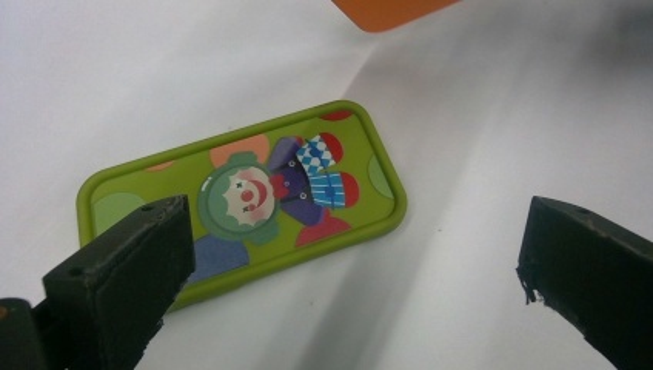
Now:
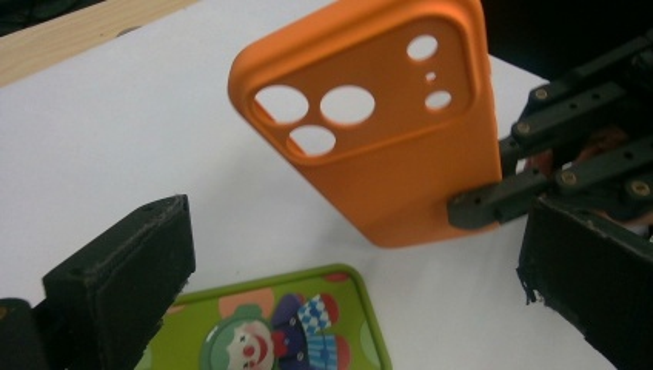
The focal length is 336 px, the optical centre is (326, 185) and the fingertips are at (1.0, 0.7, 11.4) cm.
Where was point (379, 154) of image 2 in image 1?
out of view
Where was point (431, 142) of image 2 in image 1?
out of view
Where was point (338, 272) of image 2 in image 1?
[339, 110]
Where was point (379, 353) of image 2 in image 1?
[391, 185]
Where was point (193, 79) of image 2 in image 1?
out of view
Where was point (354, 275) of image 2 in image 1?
[359, 111]
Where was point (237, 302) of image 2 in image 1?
[230, 151]
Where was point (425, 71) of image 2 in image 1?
out of view
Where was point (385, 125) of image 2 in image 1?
out of view
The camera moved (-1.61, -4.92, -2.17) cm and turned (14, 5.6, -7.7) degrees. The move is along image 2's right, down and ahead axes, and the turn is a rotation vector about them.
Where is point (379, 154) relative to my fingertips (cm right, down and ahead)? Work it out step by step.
Match in image 1: out of view, so can't triangulate
Depth ≈ 13.1 cm
Right of the camera = (x - centre x) × depth / focal length = (379 - 326) × 13.1 / 336 = 2.1 cm
Down from the camera = (y - centre y) × depth / focal length = (154 - 185) × 13.1 / 336 = -1.2 cm
Offset = (right, down, depth) - fingertips = (2.1, -1.2, 13.1) - (1.0, 0.7, 11.4) = (1.1, -1.9, 1.7) cm
Is that point where the fingertips would close? no
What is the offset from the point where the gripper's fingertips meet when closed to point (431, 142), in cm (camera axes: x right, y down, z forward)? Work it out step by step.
Match in image 1: out of view, so can't triangulate
Depth ≈ 12.3 cm
Right of the camera = (x - centre x) × depth / focal length = (431 - 326) × 12.3 / 336 = 3.8 cm
Down from the camera = (y - centre y) × depth / focal length = (142 - 185) × 12.3 / 336 = -1.6 cm
Offset = (right, down, depth) - fingertips = (3.8, -1.6, 12.3) - (1.0, 0.7, 11.4) = (2.8, -2.3, 0.9) cm
Is that point where the fingertips would close? no
